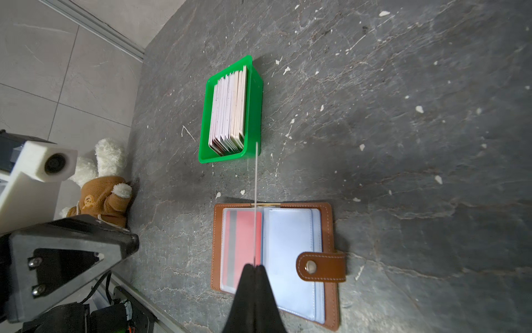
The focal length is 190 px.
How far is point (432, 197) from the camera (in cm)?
14.4
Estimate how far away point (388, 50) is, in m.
0.181
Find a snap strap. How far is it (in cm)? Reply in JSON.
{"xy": [320, 266], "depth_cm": 15.5}
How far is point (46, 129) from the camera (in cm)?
54.3
